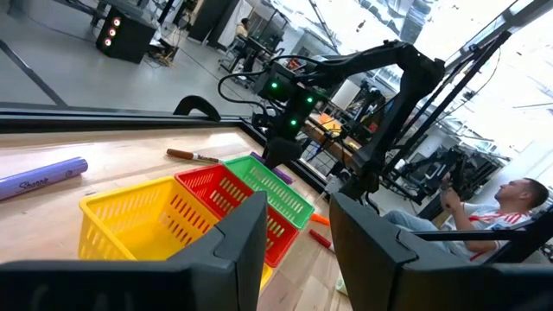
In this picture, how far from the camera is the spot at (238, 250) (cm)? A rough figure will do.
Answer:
6 cm
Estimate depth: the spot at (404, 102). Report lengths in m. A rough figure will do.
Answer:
0.65 m
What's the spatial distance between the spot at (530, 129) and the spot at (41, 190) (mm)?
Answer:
4718 mm
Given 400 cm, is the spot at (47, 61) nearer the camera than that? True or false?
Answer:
true
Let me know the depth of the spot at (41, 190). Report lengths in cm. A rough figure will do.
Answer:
27 cm
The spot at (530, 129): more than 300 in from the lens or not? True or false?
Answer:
false
